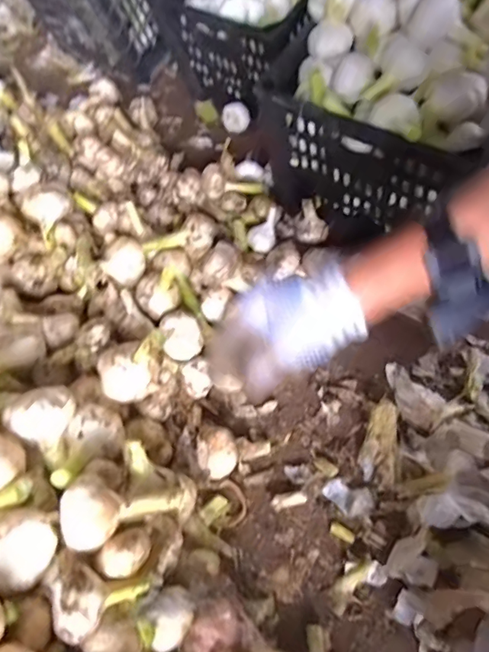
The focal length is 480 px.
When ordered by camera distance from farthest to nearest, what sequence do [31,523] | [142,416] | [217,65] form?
1. [217,65]
2. [142,416]
3. [31,523]

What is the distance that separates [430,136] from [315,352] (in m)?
0.372

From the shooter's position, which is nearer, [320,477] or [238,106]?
[320,477]

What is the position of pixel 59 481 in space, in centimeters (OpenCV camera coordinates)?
(-16.0, 13.5, 41.2)

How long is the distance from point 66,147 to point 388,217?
1.743 feet

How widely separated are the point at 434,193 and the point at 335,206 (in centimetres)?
18.9

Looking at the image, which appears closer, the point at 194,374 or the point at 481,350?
the point at 194,374

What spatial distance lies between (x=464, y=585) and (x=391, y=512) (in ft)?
0.295

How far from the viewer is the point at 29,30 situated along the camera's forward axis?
1.228 metres

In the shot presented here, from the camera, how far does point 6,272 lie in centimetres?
64.0

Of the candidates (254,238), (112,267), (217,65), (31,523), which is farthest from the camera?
(217,65)

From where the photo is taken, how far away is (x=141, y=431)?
0.497m

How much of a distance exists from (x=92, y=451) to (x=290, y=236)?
45.1 centimetres

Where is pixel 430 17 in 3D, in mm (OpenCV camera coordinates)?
(214, -355, 547)

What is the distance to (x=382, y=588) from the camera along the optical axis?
0.465 m

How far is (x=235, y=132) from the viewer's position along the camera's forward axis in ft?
2.954

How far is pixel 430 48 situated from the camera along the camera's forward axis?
0.565 m

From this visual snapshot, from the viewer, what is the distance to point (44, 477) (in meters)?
0.443

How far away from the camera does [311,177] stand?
0.697m

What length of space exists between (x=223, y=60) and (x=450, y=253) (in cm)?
68.2

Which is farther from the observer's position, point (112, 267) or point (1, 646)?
point (112, 267)

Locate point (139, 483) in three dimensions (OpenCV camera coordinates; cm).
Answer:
(-9.4, 14.1, 42.6)

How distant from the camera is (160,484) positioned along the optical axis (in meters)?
0.433
